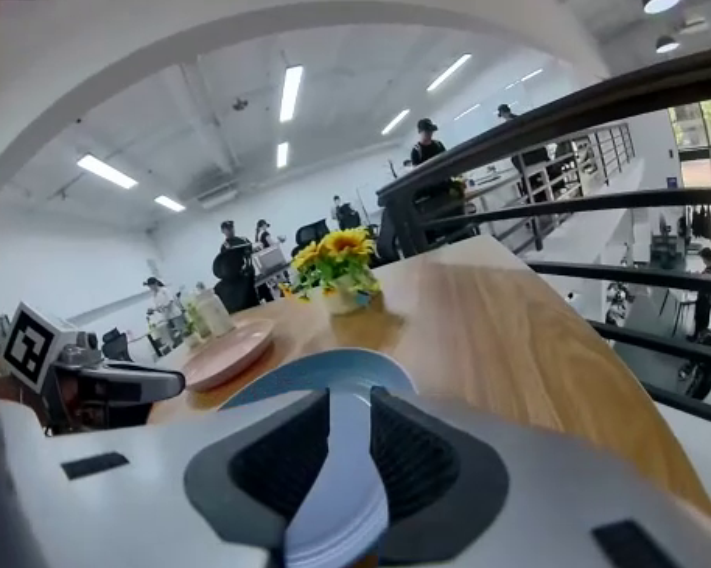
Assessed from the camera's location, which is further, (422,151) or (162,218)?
(162,218)

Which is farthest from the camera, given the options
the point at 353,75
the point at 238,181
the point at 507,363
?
the point at 238,181

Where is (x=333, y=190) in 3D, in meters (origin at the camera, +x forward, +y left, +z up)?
(5.967, 0.581, 2.492)

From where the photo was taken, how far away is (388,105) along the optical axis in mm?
5074

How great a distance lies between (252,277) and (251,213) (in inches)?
187.53

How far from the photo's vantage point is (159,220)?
15.468 ft

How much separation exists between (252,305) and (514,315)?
4.925 feet

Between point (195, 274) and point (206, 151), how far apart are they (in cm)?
282.2

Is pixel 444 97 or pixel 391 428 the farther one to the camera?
pixel 444 97

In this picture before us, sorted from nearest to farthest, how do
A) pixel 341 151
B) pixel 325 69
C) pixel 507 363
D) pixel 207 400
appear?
pixel 507 363 → pixel 207 400 → pixel 325 69 → pixel 341 151

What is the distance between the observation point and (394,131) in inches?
233.40

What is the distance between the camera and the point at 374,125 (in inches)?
223.64

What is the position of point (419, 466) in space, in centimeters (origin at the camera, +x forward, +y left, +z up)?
(7.0, -2.2, -6.4)

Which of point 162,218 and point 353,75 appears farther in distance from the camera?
point 162,218

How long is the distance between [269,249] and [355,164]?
447.3 centimetres

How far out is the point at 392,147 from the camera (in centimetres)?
620.9

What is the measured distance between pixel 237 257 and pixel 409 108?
6.063m

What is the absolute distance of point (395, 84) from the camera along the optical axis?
4382mm

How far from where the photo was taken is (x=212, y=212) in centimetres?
511.3

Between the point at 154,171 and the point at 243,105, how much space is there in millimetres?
2565

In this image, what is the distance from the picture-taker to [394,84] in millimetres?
4413

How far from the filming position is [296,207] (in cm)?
572.0

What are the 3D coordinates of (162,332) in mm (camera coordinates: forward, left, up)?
(3728, 3700, -963)
